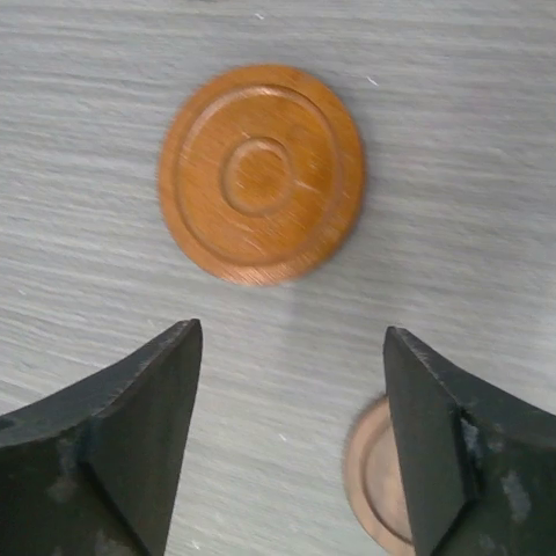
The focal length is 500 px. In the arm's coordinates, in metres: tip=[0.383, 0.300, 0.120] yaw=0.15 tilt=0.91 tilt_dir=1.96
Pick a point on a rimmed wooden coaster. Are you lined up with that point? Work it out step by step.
Rimmed wooden coaster: pixel (263, 150)
Spot straight below the gripper: (353, 313)
Error right in the picture: about -0.044 m
Error up in the picture: about 0.082 m
Picture right, in the arm's axes = (cos(yaw), sin(yaw)) = (cos(0.15), sin(0.15)) = (0.989, 0.149)
Picture up, in the arm's axes = (-sin(yaw), cos(yaw)) = (-0.149, 0.989)
Move = error right * picture right + error up * picture up = -0.044 * (0.989, 0.149) + 0.082 * (-0.149, 0.989) = (-0.056, 0.075) m
Goal = tip + move = (0.383, 0.300) + (-0.056, 0.075) = (0.327, 0.375) m
Length of the move = sqrt((-0.056)^2 + 0.075^2) = 0.094 m
Lined up (within 0.02 m)? 0.094 >= 0.02, so no
